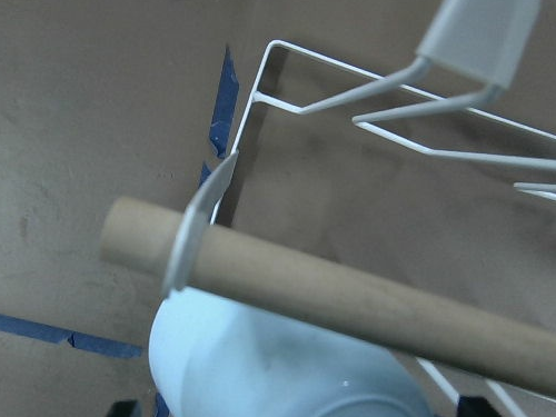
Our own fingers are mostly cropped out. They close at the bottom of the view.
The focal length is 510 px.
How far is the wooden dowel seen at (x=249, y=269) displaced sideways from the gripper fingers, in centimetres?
Best guess: 1.3 cm left.
